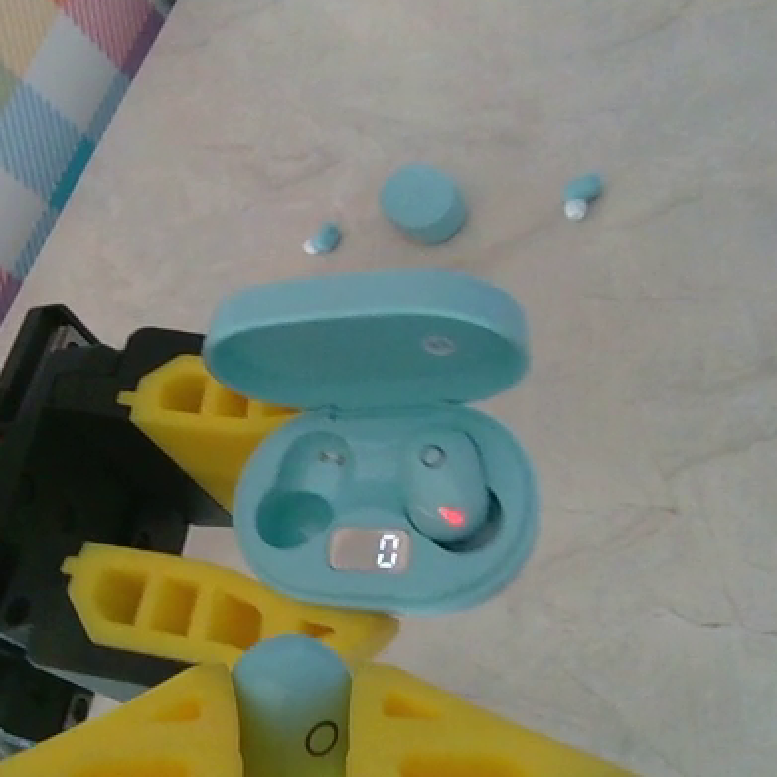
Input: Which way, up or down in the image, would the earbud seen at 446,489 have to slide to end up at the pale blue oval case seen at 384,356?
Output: up
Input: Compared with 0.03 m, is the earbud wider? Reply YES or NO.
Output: NO
